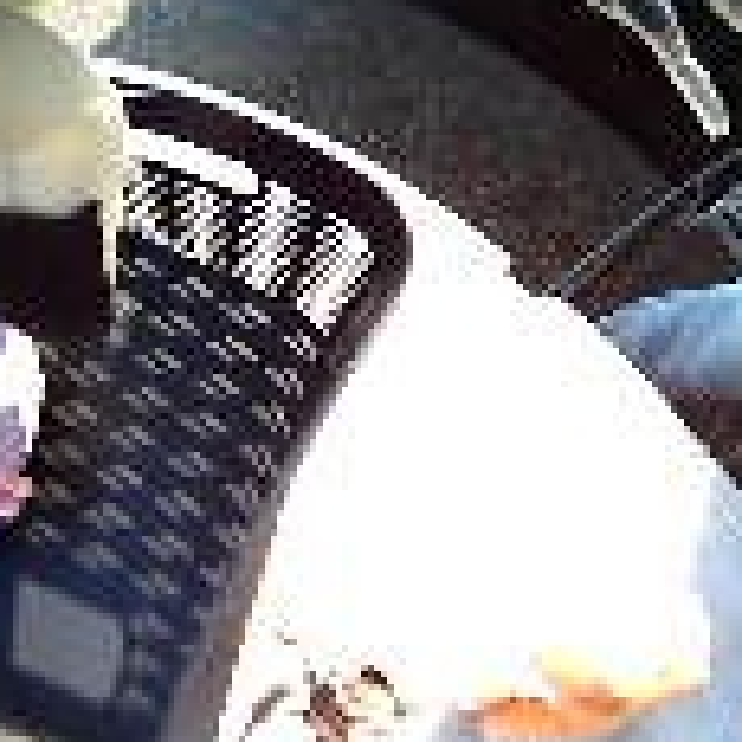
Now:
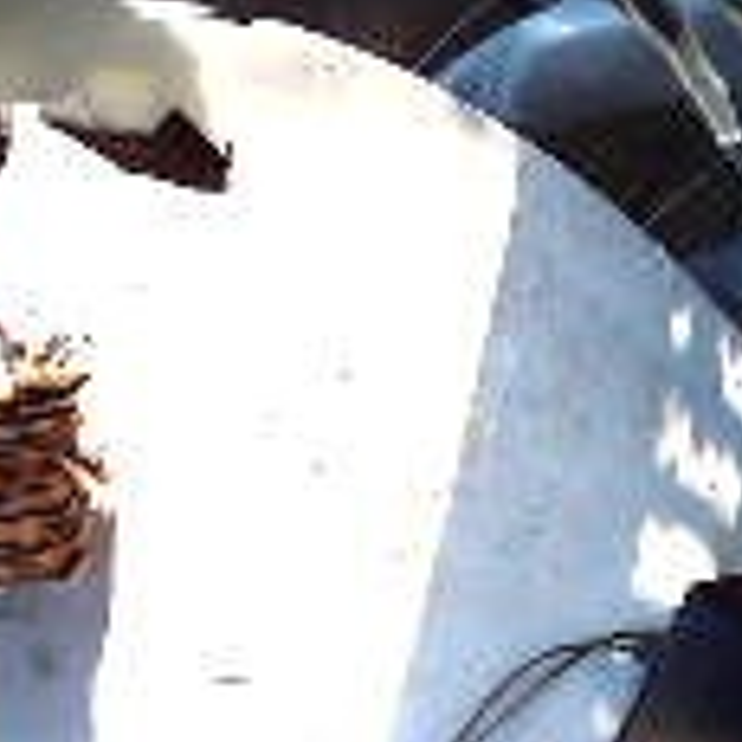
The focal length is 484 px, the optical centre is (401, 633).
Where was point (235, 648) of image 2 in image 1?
out of view
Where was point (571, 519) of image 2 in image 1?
out of view
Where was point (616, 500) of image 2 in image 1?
out of view
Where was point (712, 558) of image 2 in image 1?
out of view
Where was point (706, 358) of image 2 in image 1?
out of view
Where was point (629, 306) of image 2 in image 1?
out of view
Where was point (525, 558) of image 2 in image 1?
out of view
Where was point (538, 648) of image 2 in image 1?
out of view
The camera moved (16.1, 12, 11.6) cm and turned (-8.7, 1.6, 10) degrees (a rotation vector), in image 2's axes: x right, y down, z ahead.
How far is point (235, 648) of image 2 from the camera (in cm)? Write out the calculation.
In image 1: out of view, so can't triangulate
Estimated depth: about 32.1 cm
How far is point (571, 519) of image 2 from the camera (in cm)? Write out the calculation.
In image 1: out of view, so can't triangulate
Estimated depth: about 37.0 cm
